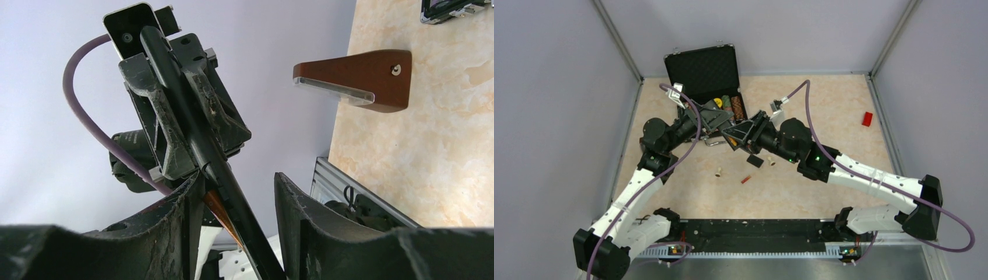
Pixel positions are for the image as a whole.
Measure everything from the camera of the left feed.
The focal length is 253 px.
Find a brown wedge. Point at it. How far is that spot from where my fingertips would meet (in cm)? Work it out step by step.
Where the fingertips would meet: pixel (240, 176), depth ≈ 14.9 cm
Brown wedge: pixel (355, 79), depth ≈ 42.9 cm
Forward = object depth - fingertip depth = 42.9 - 14.9 = 28.0 cm
Right of the fingertips ≈ 19.0 cm
Down from the fingertips ≈ -12.8 cm
Straight-line distance = sqrt(forward^2 + right^2 + down^2) = sqrt(28.0^2 + 19.0^2 + (-12.8)^2) = 36.2 cm
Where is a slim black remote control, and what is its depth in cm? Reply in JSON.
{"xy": [192, 134], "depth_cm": 12.6}
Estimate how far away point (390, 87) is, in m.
0.437
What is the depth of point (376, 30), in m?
0.528
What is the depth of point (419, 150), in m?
0.419
